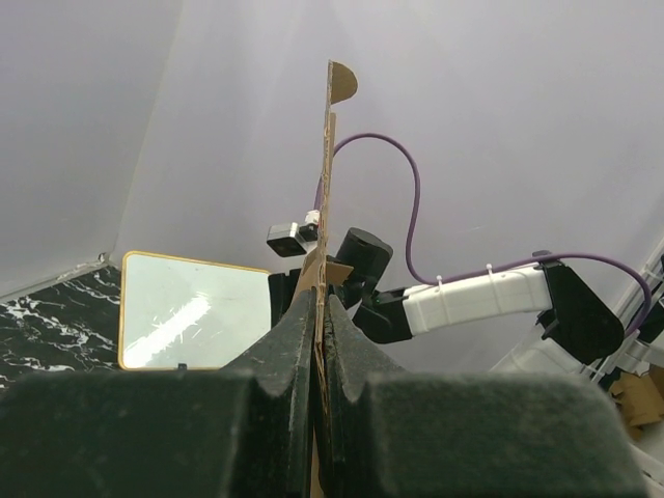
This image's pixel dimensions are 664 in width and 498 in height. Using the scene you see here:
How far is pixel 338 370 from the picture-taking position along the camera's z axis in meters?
0.079

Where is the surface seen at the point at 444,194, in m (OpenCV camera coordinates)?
(0.229, -0.109, 0.776)

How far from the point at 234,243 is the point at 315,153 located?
0.881 ft

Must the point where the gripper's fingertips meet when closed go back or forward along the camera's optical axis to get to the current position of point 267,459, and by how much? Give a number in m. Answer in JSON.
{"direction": "back", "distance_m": 0.100}

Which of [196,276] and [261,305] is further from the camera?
[261,305]

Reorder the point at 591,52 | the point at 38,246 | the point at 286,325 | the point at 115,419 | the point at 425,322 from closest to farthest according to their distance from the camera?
the point at 115,419 < the point at 286,325 < the point at 425,322 < the point at 591,52 < the point at 38,246

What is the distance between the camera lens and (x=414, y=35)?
0.725 m

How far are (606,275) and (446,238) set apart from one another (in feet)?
1.000

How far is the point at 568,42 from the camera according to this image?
0.672 m

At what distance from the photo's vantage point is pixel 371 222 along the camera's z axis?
82.2 centimetres

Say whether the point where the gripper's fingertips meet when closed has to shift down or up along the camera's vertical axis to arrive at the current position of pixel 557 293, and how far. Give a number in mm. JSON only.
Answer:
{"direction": "down", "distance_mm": 30}

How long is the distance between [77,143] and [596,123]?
3.009 feet

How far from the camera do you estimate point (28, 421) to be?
0.031 m

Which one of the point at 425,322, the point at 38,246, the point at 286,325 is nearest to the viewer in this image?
the point at 286,325

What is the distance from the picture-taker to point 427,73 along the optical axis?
0.734 meters

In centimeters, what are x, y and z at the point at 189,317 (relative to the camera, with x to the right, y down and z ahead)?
(-23.4, 11.5, 70.3)

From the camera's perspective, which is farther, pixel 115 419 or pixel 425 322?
pixel 425 322

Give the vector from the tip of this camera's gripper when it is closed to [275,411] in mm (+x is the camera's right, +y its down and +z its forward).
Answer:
(-3, -2, -105)

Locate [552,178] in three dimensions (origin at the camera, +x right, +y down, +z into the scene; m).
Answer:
(0.410, -0.131, 0.725)

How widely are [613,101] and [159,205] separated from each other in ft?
2.997

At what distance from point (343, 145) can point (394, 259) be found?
0.248 metres

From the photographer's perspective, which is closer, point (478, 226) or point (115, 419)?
point (115, 419)

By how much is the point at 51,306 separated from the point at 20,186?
0.212 metres

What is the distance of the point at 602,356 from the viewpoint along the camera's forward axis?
478 millimetres

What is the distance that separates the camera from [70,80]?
663 millimetres

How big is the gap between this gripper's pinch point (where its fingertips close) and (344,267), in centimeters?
37.0

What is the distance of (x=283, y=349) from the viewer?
9.2cm
